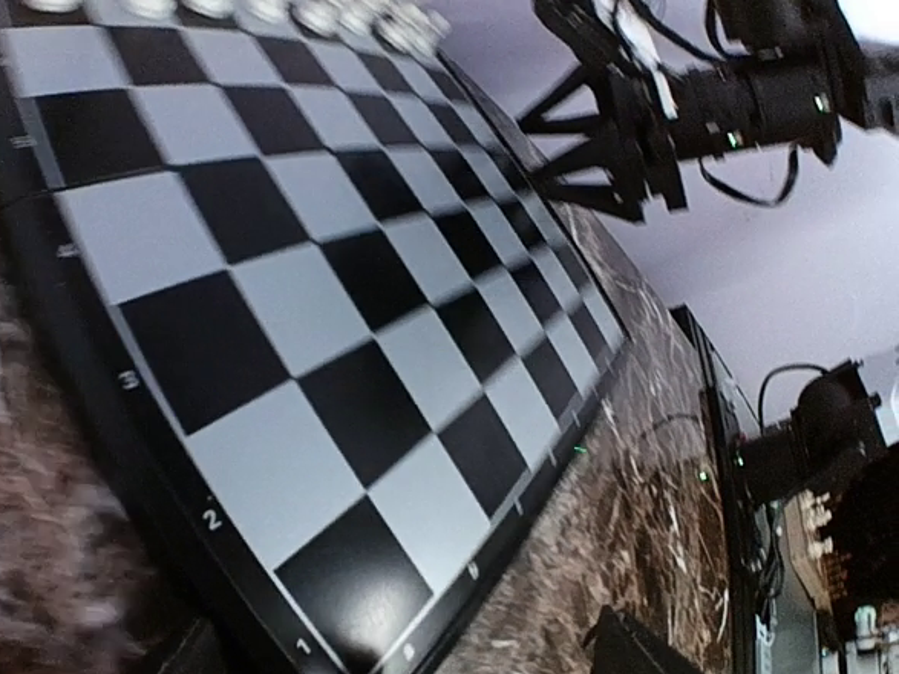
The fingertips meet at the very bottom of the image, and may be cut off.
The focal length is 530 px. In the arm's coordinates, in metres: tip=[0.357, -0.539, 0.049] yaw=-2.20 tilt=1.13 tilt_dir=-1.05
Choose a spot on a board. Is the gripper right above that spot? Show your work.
Board: pixel (339, 343)
Where the gripper would land: (353, 649)
Offset right in the image ≈ -0.007 m
Offset up in the image ≈ 0.076 m
Image right, in the arm's axes = (cos(yaw), sin(yaw)) = (cos(-2.20), sin(-2.20)) = (-0.589, -0.808)
Image up, in the arm's axes = (-sin(yaw), cos(yaw)) = (0.808, -0.589)
Move = offset right · image right + offset up · image up = -0.007 · (-0.589, -0.808) + 0.076 · (0.808, -0.589) = (0.066, -0.039) m
Target = tip + move = (0.357, -0.539) + (0.066, -0.039) = (0.423, -0.578) m
Length of the move = √(0.066² + (-0.039)²) = 0.077 m
Lined up (within 0.02 m)? 0.077 ≥ 0.02, so no
